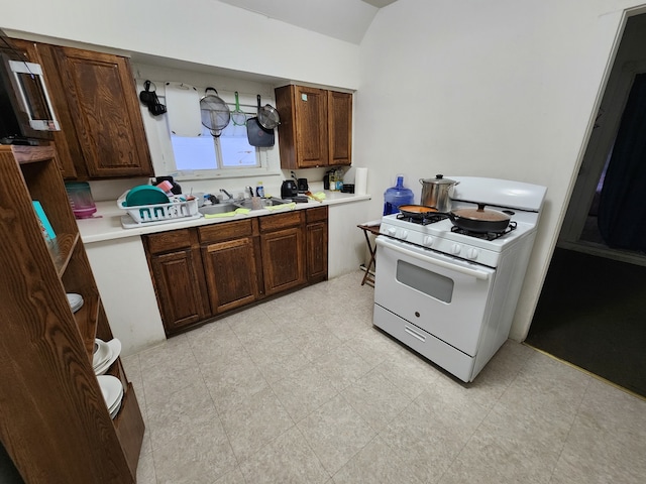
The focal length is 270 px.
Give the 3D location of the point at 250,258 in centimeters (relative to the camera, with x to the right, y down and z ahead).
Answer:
(-65, 15, 240)

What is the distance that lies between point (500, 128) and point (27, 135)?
8.90 feet

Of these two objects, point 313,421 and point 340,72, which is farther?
point 340,72

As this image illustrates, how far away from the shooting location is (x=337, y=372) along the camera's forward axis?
1.82 metres

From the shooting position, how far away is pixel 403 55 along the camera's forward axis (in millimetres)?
2479

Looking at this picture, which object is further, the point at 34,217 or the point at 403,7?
the point at 403,7

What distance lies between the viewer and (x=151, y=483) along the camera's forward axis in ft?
4.04

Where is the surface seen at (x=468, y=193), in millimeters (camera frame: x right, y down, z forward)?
(1128, -379, 2070)

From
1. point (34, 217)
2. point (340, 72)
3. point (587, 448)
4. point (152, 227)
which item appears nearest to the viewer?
point (34, 217)

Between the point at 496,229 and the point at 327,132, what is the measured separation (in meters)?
2.07

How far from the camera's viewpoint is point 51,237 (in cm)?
120

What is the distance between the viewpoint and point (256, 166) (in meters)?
2.92

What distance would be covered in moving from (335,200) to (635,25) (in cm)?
379

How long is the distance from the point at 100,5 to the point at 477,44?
2.57m

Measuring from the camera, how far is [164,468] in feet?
4.23

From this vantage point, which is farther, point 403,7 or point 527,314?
point 403,7

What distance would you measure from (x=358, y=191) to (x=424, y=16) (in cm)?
163

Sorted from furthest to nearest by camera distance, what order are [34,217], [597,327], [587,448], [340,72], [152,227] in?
[340,72]
[597,327]
[152,227]
[587,448]
[34,217]

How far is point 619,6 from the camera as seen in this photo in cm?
142

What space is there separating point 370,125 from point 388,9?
3.28ft

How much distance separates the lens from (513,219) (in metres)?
1.85

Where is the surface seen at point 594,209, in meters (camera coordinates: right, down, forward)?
(4.94, -0.60, 4.88)

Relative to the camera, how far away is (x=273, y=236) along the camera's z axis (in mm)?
2469
